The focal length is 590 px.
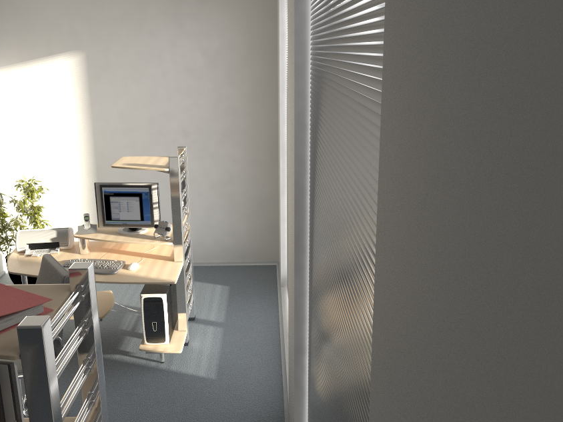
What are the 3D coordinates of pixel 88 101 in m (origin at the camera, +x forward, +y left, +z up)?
(6.12, 2.00, 1.14)

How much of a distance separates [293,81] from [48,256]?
2150mm

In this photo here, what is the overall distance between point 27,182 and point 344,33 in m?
5.26

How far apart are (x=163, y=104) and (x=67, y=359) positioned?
4.45 metres

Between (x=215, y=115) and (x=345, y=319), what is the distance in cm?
494

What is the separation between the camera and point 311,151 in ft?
8.30

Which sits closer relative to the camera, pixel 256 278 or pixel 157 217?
pixel 157 217

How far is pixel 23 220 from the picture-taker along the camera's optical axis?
5.88m

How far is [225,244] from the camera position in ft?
21.6

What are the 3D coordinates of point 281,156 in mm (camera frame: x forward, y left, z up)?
(5515, 3, 510)

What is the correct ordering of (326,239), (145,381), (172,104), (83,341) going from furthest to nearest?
(172,104)
(145,381)
(83,341)
(326,239)

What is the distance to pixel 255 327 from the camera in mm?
5147

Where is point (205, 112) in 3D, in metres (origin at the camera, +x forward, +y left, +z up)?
(6.18, 0.79, 1.03)

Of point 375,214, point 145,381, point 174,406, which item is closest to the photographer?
point 375,214

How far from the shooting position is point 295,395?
3010 millimetres

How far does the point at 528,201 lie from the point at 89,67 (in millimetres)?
6282

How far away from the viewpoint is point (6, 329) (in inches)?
74.3

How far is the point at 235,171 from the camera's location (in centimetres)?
636

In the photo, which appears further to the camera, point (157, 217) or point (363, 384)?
point (157, 217)

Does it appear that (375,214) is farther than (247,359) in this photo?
No

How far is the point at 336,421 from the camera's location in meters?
1.72

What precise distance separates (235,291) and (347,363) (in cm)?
449

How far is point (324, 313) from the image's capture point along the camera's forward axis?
2.05 m
